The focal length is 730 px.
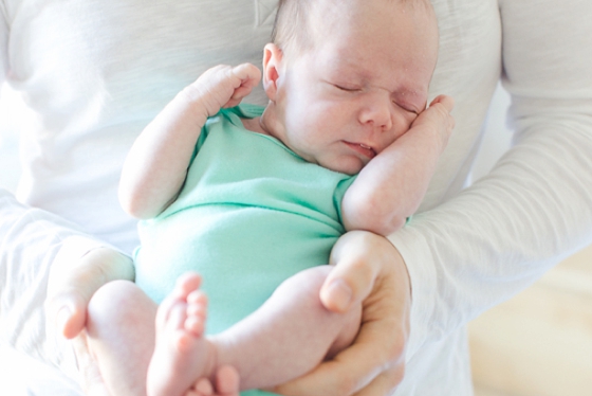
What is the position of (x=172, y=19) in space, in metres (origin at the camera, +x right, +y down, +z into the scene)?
(-0.12, -0.17, 0.70)

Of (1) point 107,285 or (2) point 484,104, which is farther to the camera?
(2) point 484,104

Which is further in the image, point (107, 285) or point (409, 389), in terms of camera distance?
point (409, 389)

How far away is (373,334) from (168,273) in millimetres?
187

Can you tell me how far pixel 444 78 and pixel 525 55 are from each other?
90 millimetres

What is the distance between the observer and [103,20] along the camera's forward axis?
0.70 metres

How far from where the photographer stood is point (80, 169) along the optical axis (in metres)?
0.77

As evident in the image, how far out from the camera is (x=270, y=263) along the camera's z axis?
25.2 inches

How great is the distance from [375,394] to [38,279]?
0.32 meters

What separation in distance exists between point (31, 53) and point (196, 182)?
0.68 ft

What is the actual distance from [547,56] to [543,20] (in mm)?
39

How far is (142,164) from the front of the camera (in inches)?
26.4

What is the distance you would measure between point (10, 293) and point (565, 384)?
1421 mm

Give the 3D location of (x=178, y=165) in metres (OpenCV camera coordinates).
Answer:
(-0.11, -0.03, 0.69)

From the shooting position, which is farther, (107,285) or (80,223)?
(80,223)

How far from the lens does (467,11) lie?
2.42 feet

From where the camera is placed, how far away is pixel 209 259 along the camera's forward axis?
2.08 feet

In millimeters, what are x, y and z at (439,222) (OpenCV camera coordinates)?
(139, 24, 705)

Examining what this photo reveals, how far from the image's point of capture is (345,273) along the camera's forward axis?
0.57m

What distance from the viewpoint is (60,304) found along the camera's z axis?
600 millimetres

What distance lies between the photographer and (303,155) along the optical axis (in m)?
0.74
